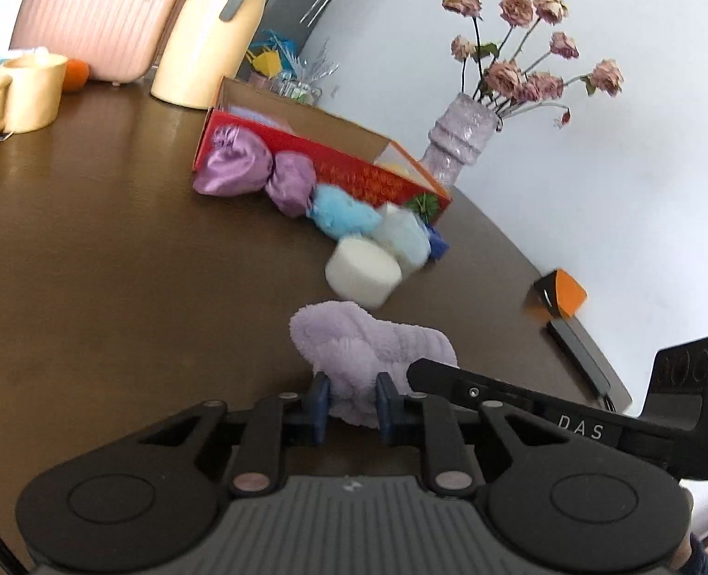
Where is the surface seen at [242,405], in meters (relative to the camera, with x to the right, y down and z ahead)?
(-0.058, 0.061, 0.166)

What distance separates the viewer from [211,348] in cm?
18.2

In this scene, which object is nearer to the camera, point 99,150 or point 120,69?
point 99,150

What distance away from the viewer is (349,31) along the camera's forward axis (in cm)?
181.3

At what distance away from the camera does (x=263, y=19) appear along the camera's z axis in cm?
219.6

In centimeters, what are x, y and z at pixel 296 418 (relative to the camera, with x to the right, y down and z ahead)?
(-1.7, 3.8, 9.5)

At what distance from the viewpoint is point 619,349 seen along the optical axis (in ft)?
1.846

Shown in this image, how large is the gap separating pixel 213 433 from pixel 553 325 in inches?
20.68

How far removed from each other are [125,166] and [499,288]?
1.673ft

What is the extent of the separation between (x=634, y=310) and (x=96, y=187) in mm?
875

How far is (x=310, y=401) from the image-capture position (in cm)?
10.5

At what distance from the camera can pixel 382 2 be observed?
1.529m

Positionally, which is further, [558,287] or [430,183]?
[558,287]

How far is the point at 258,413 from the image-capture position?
3.47 inches

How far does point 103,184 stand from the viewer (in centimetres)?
23.0

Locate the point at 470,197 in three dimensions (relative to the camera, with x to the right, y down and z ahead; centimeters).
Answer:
(34.4, -26.6, 95.7)

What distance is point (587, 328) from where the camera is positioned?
0.634 meters

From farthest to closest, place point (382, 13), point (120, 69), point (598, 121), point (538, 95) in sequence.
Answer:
1. point (382, 13)
2. point (598, 121)
3. point (538, 95)
4. point (120, 69)

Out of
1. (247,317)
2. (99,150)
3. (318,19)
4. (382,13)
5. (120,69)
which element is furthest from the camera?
(318,19)

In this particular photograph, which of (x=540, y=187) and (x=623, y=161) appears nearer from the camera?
(x=623, y=161)

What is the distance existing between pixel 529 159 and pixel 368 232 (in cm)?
71.4

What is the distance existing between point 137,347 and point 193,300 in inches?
2.06

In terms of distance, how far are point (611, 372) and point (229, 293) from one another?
2.273 feet
